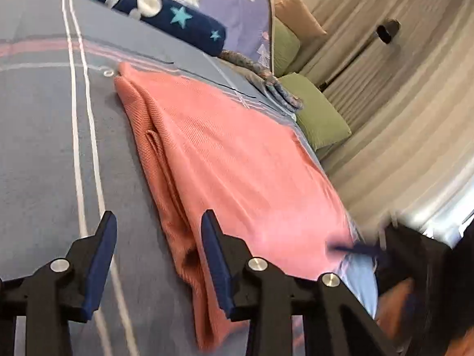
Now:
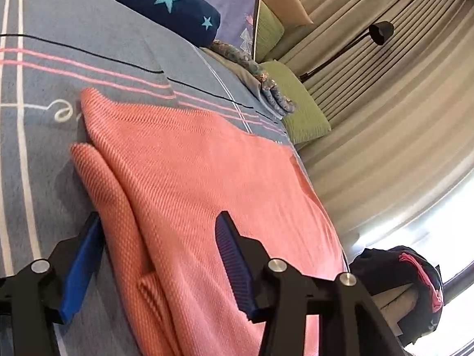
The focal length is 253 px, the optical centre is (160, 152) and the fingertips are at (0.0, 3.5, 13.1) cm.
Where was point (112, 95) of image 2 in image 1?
[138, 68]
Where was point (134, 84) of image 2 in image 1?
[153, 67]
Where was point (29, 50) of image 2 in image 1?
[86, 44]
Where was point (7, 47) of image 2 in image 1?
[73, 41]
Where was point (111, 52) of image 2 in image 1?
[138, 50]
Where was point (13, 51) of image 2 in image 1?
[76, 43]
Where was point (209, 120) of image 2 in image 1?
[205, 88]
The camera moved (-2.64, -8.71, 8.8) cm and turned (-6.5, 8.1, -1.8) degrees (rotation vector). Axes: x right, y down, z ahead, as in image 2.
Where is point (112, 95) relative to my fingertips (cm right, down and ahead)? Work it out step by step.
Match in image 1: (138, 68)
Lens distortion: small
Corrected for the turn = (138, 68) rotated by (6.5, -8.1, 1.8) degrees = (103, 31)
Shift in y = 31 - 95 = -64 px
Pixels from centre = 31 - 152 = -121 px
Depth = (focal length × move down - pixels from centre × move ahead) / shift = (253 × (-8.71) - (-121) × 8.8) / (-64) = (-2203.63 - (-1064.8)) / (-64) = -1138.83 / (-64) = 17.8 cm
Right of the camera ≈ -3.5 cm
Down from the camera ≈ -4.2 cm
From the fingertips = (right, down, depth) - fingertips = (-3.5, -4.2, 17.8) - (0.0, 3.5, 13.1) = (-3.5, -7.7, 4.7) cm
Between the fingers? no
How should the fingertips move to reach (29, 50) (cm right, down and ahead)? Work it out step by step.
Match in image 1: (86, 44)
Lens distortion: too large to triangulate
Depth by eye ≈ 14.8 cm
Right of the camera ≈ -9.1 cm
Down from the camera ≈ -7.1 cm
From the fingertips = (right, down, depth) - fingertips = (-9.1, -7.1, 14.8) - (0.0, 3.5, 13.1) = (-9.1, -10.6, 1.7) cm
Between the fingers? no
